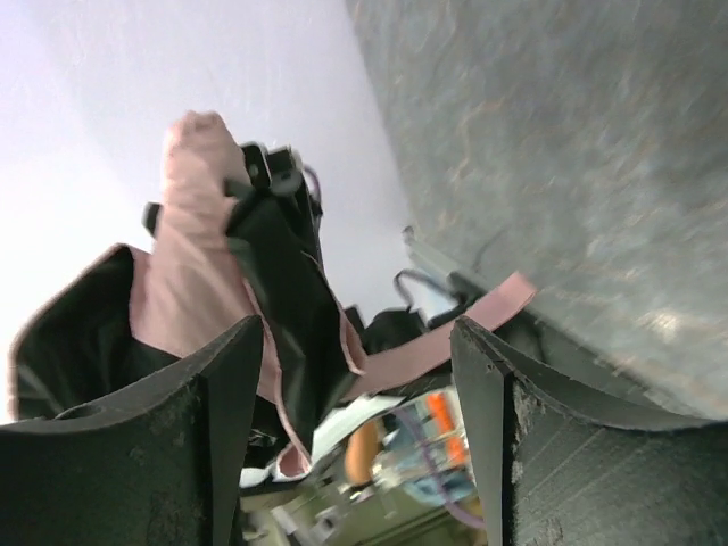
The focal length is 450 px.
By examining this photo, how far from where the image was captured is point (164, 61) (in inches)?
24.46

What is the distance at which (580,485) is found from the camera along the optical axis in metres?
0.062

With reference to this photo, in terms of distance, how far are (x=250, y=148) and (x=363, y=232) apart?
0.425 m

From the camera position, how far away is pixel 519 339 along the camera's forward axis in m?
0.411

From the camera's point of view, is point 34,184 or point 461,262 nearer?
point 461,262

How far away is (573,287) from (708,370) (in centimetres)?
10.2

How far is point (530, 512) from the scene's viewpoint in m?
0.081

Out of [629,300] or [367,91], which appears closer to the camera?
[629,300]

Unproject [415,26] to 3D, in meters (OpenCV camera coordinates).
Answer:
(0.049, -0.226, 0.403)

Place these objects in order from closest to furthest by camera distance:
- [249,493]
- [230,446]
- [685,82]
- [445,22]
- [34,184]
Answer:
1. [230,446]
2. [685,82]
3. [445,22]
4. [249,493]
5. [34,184]

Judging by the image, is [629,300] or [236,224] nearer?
[236,224]

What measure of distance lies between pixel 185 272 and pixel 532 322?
0.313 meters

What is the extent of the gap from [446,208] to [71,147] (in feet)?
1.755

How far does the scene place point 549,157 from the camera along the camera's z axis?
0.923ft

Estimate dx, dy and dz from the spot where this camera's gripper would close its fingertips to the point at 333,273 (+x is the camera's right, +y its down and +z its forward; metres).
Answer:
(-0.046, -0.019, 0.611)

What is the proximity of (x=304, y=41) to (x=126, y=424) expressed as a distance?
2.250 feet

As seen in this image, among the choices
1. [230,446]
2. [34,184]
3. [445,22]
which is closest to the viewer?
[230,446]

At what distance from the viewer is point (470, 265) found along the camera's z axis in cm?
50.5

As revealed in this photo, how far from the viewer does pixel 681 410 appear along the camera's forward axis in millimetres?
250

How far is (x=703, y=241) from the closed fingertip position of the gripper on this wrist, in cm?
16.4

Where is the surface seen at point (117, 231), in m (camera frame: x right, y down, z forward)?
(-0.372, -0.066, 0.673)

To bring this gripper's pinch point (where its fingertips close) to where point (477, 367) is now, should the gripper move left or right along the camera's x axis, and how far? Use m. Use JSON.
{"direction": "right", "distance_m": 0.032}

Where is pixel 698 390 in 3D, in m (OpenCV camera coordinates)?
(0.177, 0.061, 0.232)

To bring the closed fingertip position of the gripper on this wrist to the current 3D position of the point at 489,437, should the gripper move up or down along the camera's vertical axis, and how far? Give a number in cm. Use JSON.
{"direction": "down", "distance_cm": 2.1}

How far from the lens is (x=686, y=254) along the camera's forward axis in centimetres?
20.7

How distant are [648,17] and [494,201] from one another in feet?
0.679

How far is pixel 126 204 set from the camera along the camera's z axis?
2.181 ft
